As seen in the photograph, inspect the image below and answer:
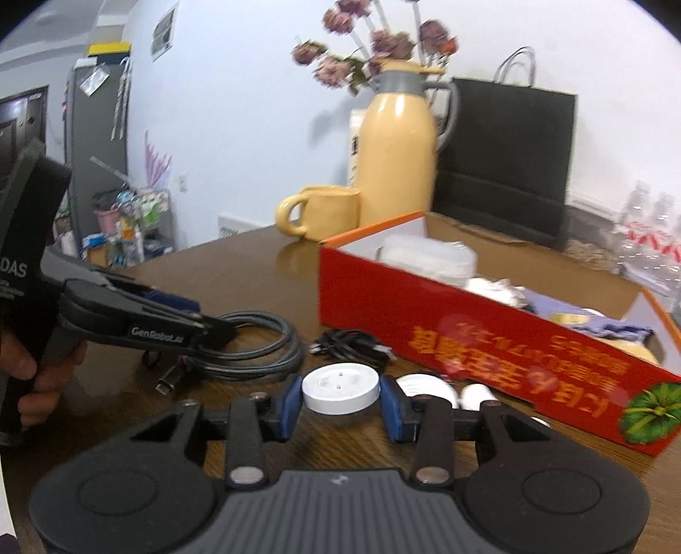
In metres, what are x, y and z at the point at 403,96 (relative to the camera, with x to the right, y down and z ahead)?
(0.099, -0.335, 0.416)

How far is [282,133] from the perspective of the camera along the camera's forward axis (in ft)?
2.936

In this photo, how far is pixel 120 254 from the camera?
163.5 centimetres

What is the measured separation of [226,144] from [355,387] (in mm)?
1261

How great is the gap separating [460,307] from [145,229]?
5.676 ft

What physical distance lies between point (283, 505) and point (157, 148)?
205.3cm

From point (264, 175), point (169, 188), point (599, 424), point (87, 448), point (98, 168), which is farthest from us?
point (98, 168)

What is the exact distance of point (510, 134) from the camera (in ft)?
1.440

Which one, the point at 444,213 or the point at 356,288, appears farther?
the point at 444,213

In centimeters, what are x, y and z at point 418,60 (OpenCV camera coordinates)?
(14.8, -47.0, 45.6)

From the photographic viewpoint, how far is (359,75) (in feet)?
1.701

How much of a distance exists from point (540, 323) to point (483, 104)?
49.7 cm

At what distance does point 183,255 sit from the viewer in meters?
0.412

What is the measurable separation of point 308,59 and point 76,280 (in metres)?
0.689

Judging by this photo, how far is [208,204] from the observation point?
1291mm

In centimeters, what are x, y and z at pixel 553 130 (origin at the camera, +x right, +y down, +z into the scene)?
(35.6, -29.5, 37.8)

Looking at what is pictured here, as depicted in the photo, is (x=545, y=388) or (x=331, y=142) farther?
(x=331, y=142)

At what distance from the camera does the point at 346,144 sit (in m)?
0.776

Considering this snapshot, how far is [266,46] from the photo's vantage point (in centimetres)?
79.1

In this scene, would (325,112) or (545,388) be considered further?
(325,112)

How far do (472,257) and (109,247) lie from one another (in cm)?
220.1

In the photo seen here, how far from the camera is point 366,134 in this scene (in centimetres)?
45.9

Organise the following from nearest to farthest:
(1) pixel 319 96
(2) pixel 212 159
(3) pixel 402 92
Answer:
(3) pixel 402 92
(1) pixel 319 96
(2) pixel 212 159
